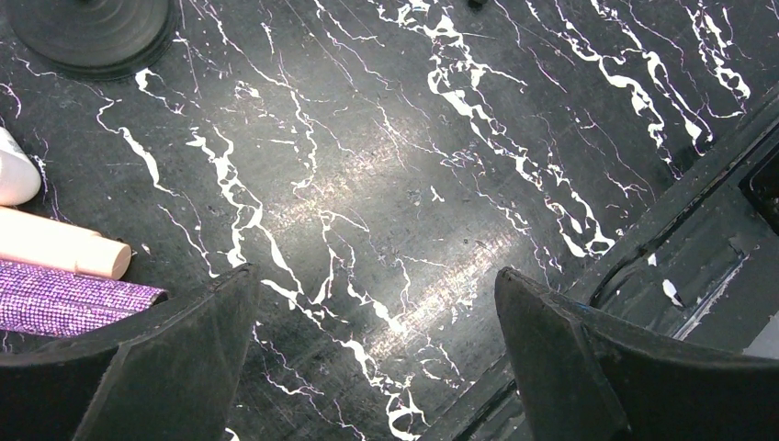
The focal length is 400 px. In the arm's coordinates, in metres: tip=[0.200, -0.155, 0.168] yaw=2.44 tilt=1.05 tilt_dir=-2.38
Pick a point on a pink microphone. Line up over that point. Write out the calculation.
Pink microphone: pixel (64, 248)
Where the gripper would land: (340, 281)
Offset right in the picture ≈ -0.175 m
Offset up in the picture ≈ 0.018 m
Picture right, in the arm's axes = (cos(yaw), sin(yaw)) = (cos(2.44), sin(2.44)) = (-0.764, 0.645)
Picture up, in the arm's axes = (-sin(yaw), cos(yaw)) = (-0.645, -0.764)
Move = offset right × picture right + offset up × picture up = -0.175 × (-0.764, 0.645) + 0.018 × (-0.645, -0.764) = (0.122, -0.127) m
Target = tip + move = (0.200, -0.155) + (0.122, -0.127) = (0.322, -0.282) m
Length of the move = √(0.122² + (-0.127)²) = 0.176 m
Lined up before moving (within 0.02 m)? 0.176 ≥ 0.02, so no
